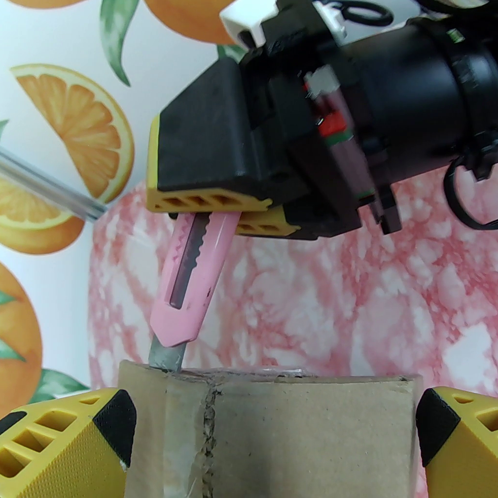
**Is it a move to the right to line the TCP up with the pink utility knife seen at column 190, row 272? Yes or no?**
No

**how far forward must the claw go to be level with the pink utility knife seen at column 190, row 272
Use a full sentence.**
The forward distance from the fingertips along the gripper's axis to the pink utility knife seen at column 190, row 272 is 1.9 in.

